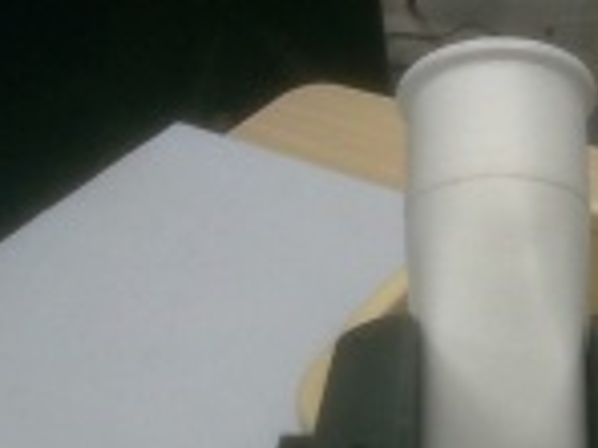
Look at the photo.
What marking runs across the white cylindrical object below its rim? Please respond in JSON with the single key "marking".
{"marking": "thin horizontal line"}

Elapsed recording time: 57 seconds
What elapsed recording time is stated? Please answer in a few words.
57 seconds

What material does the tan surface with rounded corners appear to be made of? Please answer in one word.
Wood

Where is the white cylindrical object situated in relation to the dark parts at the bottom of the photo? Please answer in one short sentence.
The white cylindrical object is between the dark parts.

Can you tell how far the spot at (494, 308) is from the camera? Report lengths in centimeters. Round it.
8

